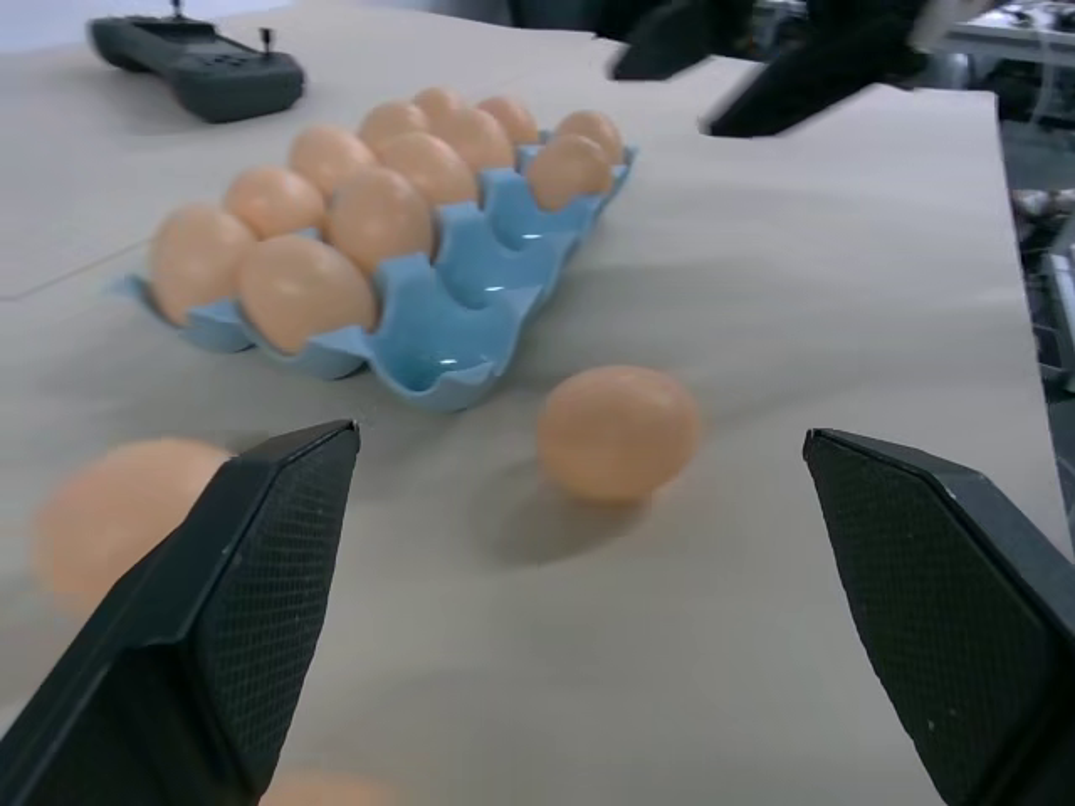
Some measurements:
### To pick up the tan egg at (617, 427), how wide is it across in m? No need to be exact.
0.05 m.

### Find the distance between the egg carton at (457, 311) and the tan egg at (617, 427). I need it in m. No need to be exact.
0.08 m.

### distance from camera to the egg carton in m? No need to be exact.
0.24 m.

